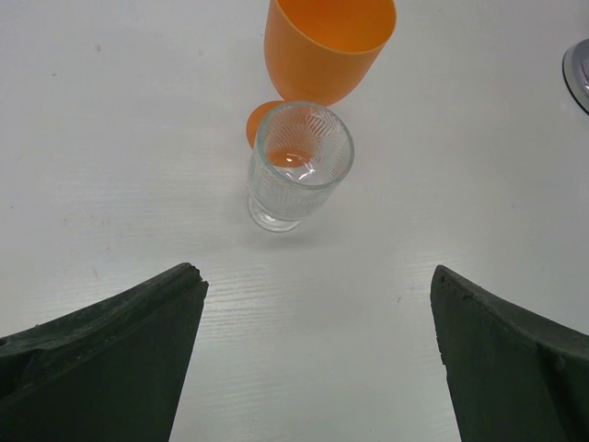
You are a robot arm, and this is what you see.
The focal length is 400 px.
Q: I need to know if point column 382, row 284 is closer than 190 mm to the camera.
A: no
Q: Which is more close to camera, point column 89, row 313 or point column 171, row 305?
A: point column 89, row 313
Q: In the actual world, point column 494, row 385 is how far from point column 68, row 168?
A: 356 mm
